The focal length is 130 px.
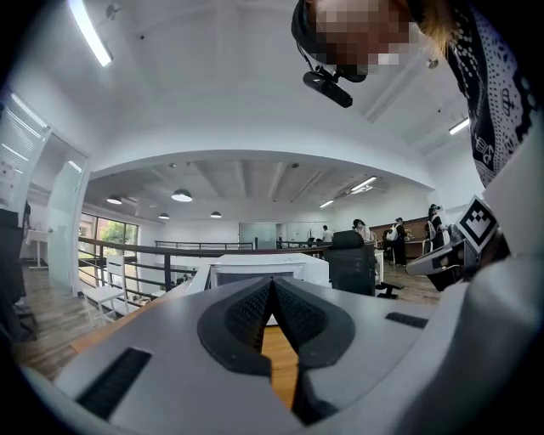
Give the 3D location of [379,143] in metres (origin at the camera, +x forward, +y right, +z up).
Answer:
(1.942, 2.186, 1.461)

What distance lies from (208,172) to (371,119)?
15.424 ft

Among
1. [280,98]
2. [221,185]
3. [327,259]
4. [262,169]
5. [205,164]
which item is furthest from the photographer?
[221,185]

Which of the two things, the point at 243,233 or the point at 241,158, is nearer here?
the point at 241,158

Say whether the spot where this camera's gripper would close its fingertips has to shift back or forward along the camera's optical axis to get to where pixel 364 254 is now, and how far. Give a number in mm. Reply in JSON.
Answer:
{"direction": "forward", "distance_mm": 981}

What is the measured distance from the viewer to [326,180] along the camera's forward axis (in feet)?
14.14

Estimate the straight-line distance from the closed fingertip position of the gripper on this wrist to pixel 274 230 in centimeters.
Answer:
558.2

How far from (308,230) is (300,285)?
545.8cm

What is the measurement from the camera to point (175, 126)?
4.383ft

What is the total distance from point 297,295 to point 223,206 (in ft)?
18.47

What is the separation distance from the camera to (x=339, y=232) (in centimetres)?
121.8

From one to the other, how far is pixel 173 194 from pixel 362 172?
12.967 ft

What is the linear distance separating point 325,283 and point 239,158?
5.155ft

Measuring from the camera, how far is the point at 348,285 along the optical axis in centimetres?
100.6

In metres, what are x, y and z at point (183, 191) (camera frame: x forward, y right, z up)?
(2.756, -2.162, 0.575)

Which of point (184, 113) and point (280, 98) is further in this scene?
point (280, 98)

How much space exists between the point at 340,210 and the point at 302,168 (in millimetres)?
2788

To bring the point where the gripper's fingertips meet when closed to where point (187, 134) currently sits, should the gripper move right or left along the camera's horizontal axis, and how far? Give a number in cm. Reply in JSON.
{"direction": "left", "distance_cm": 109.6}

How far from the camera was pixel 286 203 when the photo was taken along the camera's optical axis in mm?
5714

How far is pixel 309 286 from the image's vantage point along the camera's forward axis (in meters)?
0.09

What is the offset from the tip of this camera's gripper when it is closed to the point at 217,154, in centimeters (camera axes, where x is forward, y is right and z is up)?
(127.5, -65.8, 78.2)

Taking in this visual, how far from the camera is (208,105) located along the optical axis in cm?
148.2

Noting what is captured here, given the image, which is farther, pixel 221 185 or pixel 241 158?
pixel 221 185

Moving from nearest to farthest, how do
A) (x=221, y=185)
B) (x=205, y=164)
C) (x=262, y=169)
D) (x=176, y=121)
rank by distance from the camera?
1. (x=176, y=121)
2. (x=205, y=164)
3. (x=262, y=169)
4. (x=221, y=185)

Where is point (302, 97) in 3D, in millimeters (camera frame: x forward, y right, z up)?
(1767, 541, 2091)

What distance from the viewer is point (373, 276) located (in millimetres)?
1012

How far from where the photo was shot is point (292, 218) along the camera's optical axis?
5527 mm
